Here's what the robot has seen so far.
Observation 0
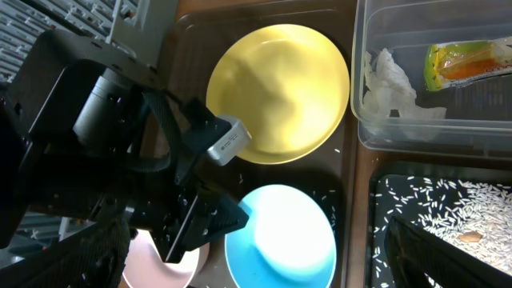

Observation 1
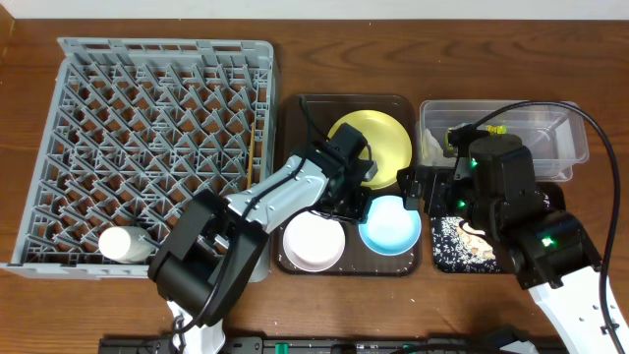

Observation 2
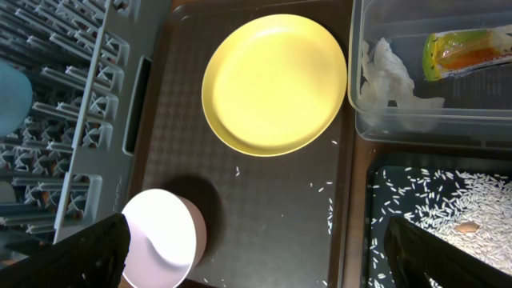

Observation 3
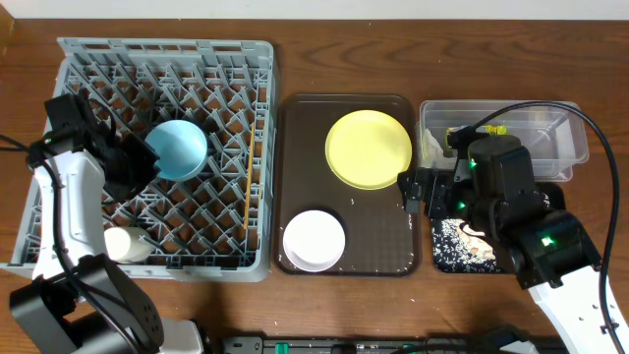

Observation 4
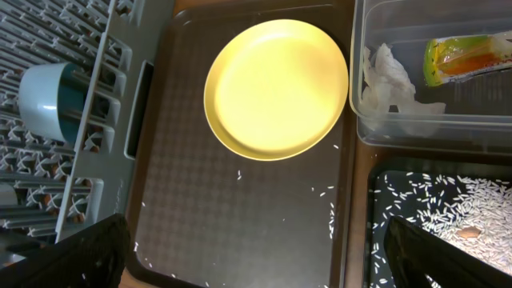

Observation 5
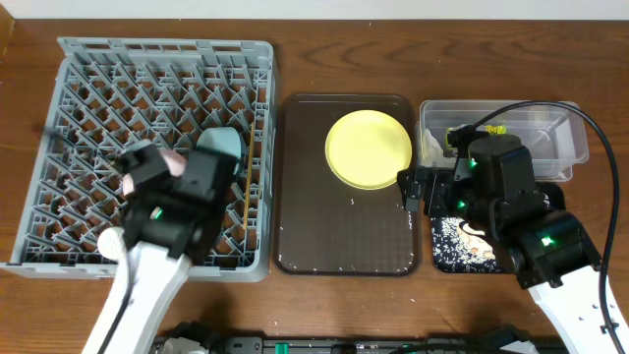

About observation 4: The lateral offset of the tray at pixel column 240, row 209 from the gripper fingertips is 0.7 in left.
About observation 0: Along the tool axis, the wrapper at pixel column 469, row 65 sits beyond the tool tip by 7.7 in.
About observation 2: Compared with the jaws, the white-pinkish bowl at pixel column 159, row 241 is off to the left.
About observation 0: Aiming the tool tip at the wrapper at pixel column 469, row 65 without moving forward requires 8.4 in right and 1.4 in up.
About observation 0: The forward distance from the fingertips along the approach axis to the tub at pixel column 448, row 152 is 6.4 in.
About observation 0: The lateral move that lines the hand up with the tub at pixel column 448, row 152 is 7.7 in right.
